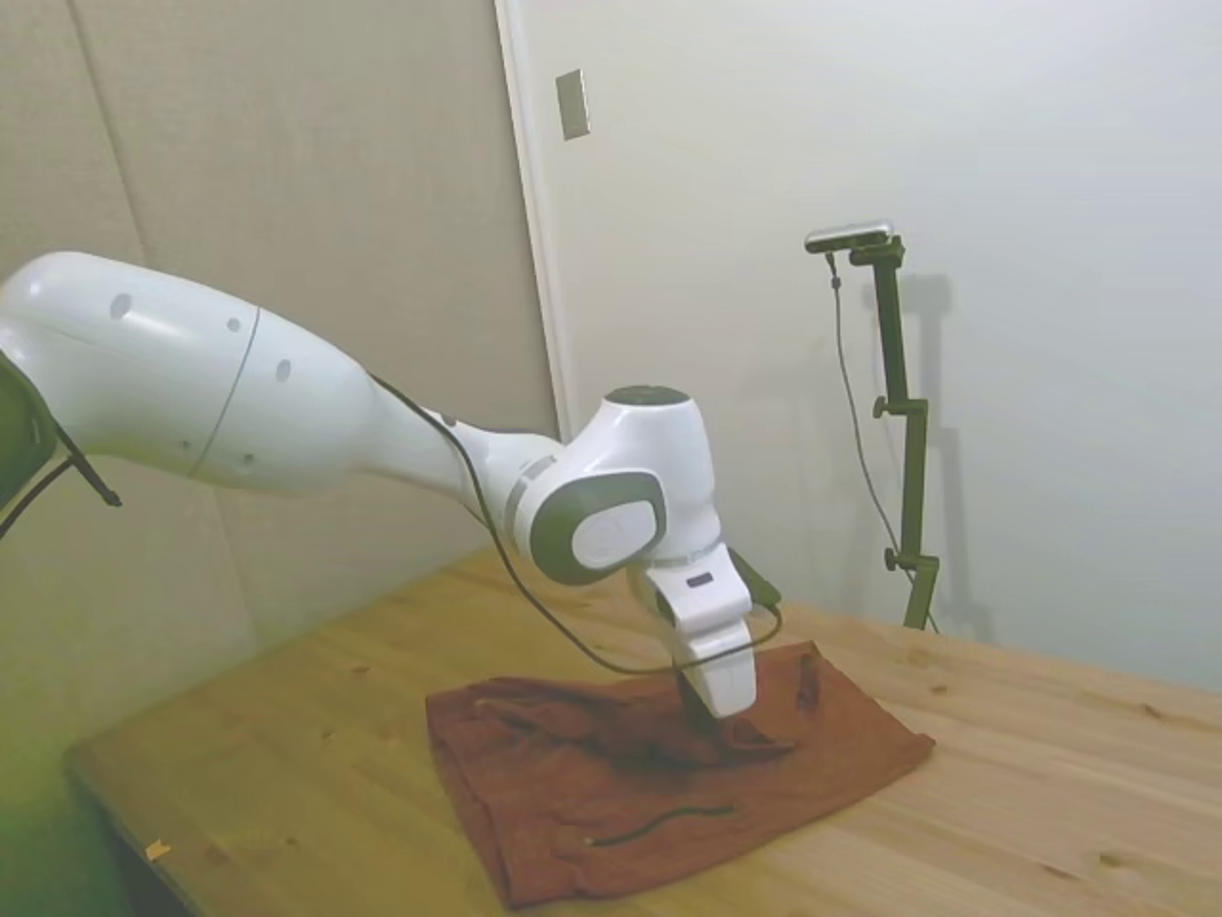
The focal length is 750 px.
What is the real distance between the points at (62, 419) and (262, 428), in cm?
9.0
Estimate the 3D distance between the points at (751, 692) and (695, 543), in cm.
12.4
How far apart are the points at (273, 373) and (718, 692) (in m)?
0.393
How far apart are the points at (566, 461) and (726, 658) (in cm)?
19.7
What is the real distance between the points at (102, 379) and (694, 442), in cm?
38.1
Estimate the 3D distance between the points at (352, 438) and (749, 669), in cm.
34.5
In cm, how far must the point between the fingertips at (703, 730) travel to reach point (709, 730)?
1.1
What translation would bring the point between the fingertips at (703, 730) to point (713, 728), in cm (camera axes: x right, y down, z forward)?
0.8, -0.5, -0.9
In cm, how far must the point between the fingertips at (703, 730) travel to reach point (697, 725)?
2.4
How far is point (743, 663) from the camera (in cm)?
58.5
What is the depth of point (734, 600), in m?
0.581
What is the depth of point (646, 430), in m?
0.564
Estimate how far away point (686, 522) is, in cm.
59.8
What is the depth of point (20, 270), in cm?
37.6
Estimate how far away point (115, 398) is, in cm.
38.1
